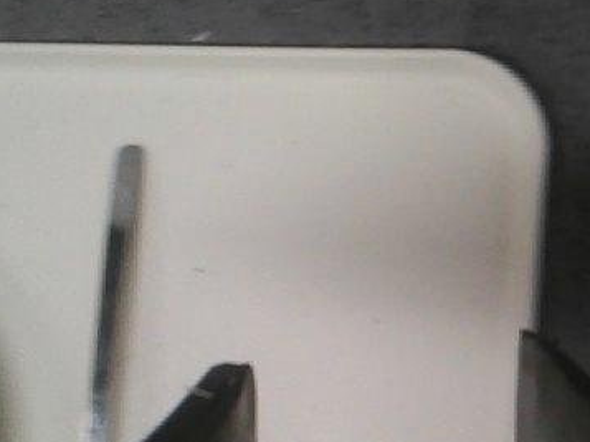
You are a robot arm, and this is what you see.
Is the gap between the fingertips and the fork handle @ (113, 298) smaller than 30cm? (Y/N)
Y

